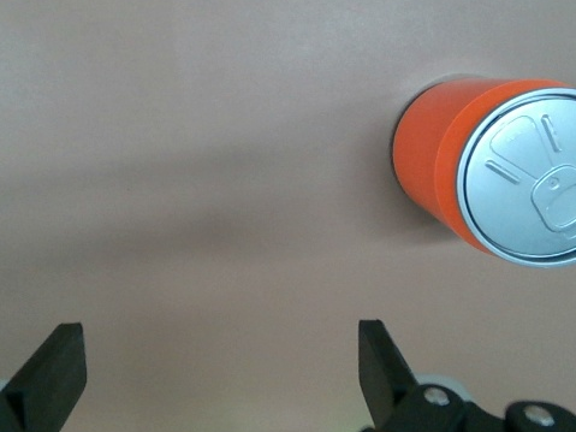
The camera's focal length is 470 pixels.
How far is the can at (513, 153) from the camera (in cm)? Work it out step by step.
True size ≈ 16.9 cm
Edges: (511, 259), (515, 79)
Size in pixels = √((515 − 511)² + (259 − 79)²) = 180 px
Depth = focal length × true size ÷ size in pixels = 470 × 16.9 ÷ 180 = 44.1 cm
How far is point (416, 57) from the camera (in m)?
0.594
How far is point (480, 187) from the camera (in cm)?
41.8
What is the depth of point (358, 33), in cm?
59.2
